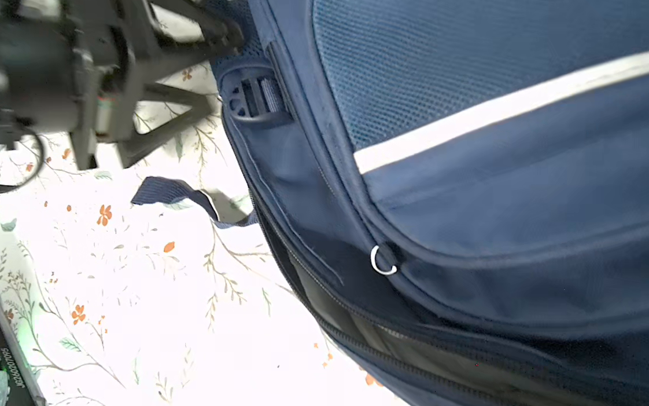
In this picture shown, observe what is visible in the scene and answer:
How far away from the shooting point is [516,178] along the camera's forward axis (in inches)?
5.98

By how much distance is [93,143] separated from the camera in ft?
0.621

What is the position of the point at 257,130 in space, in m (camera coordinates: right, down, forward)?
(-0.041, -0.040, 0.226)

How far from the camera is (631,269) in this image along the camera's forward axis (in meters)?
0.140

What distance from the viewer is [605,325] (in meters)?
0.142

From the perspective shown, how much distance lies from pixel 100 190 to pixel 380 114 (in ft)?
0.888

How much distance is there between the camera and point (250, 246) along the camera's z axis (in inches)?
10.01

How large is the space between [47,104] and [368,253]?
0.165 m

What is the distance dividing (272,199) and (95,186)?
0.707 feet

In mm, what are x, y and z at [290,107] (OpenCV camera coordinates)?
(-19, -46, 203)

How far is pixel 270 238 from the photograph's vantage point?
0.724 feet

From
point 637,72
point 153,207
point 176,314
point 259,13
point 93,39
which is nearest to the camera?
point 637,72

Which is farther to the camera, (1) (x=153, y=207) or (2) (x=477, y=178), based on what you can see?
(1) (x=153, y=207)

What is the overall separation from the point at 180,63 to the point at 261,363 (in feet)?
0.546

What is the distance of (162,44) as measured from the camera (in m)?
0.202

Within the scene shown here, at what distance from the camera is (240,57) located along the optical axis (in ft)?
0.786

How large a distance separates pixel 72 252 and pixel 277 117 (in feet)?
0.746

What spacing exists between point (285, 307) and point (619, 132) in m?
0.170

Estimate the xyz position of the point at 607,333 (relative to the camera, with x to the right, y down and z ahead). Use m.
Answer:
(0.091, 0.040, 0.142)

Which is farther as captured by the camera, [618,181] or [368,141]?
[368,141]

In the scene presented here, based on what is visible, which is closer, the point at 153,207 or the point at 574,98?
the point at 574,98

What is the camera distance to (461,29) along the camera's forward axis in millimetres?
161

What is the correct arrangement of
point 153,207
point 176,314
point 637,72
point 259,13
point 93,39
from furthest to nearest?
point 153,207
point 176,314
point 259,13
point 93,39
point 637,72
